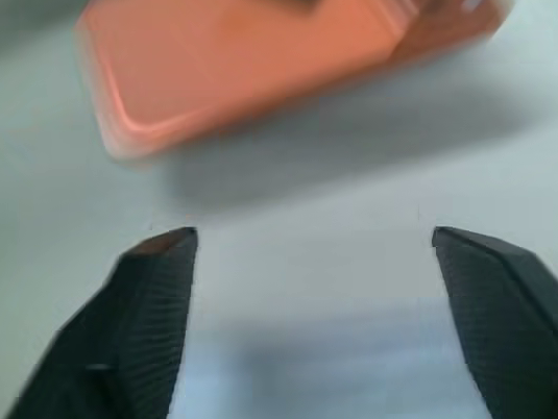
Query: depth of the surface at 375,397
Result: I'd say 12.1 centimetres.
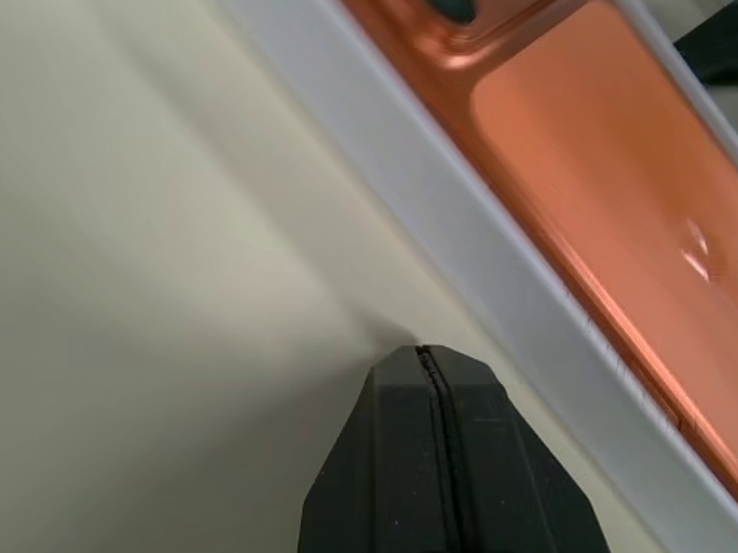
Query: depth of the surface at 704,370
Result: I'd say 10.5 centimetres.
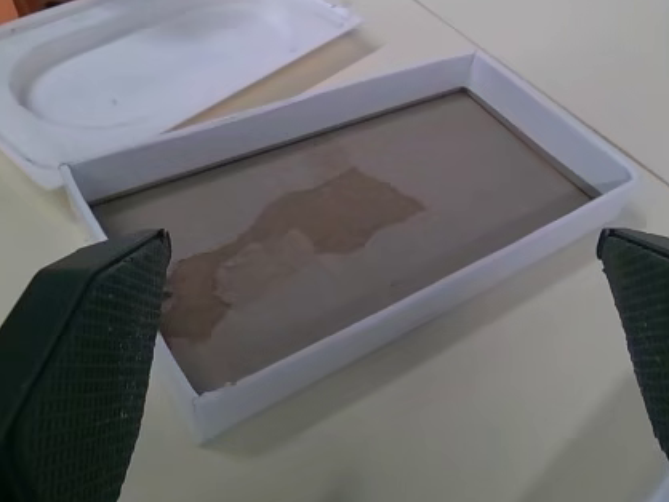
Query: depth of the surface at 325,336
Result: I'd say 18.7 centimetres.
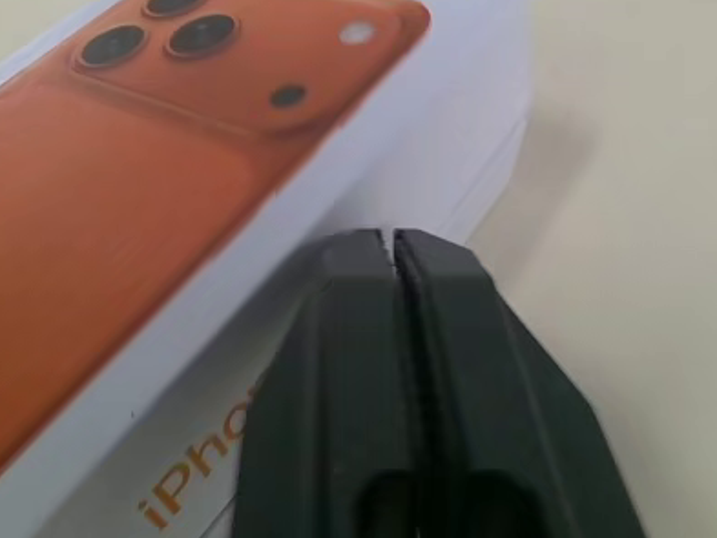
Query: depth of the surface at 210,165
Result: I'd say 10.7 centimetres.
